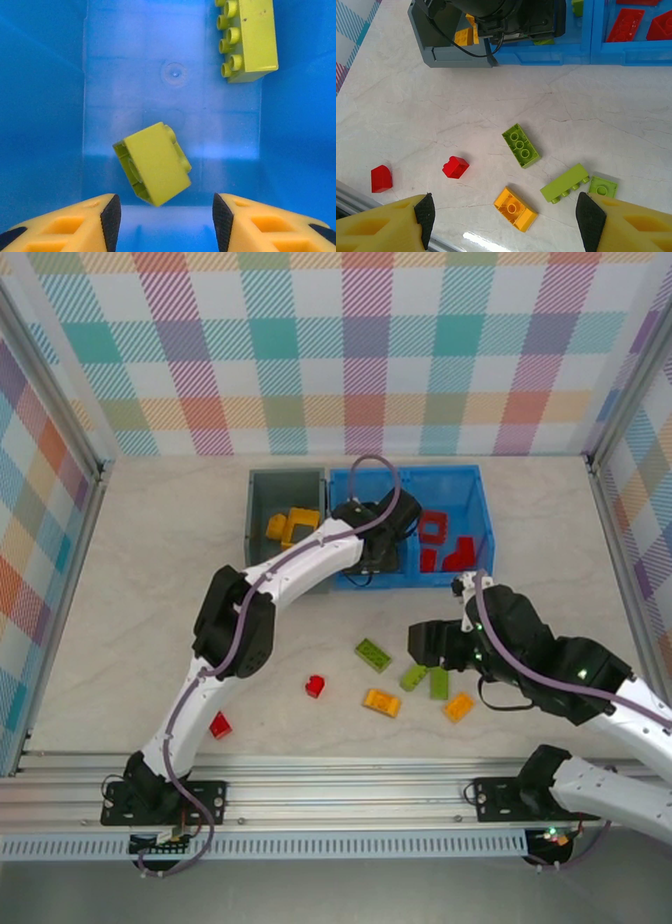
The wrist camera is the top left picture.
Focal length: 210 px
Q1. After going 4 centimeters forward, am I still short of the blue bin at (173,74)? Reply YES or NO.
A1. YES

